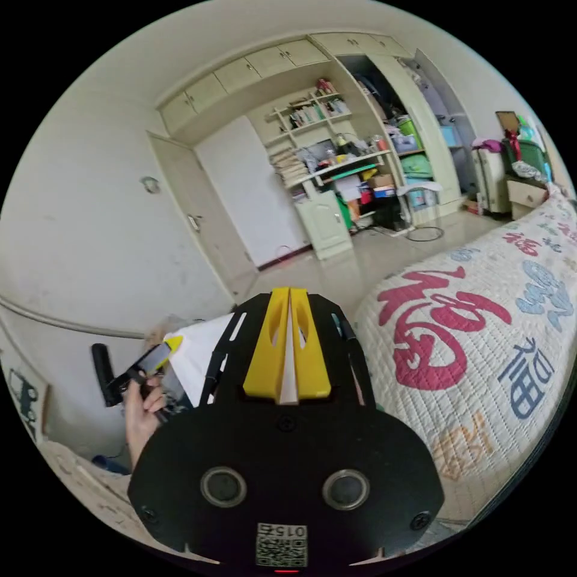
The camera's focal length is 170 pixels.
Is pixel (x=335, y=174) further back in the scene than pixel (x=268, y=182)? Return a boolean.
Answer: false
Is pixel (x=422, y=351) further back in the scene than pixel (x=220, y=148)? Return a boolean.
Answer: false
Is pixel (x=223, y=184) further back in the scene than pixel (x=401, y=178)? Return a boolean.
Answer: true
Pixel (x=366, y=328) closer than 2 feet to the lens? Return a boolean.
Answer: true
How far is pixel (x=223, y=184) to pixel (x=335, y=174)?
Answer: 7 feet
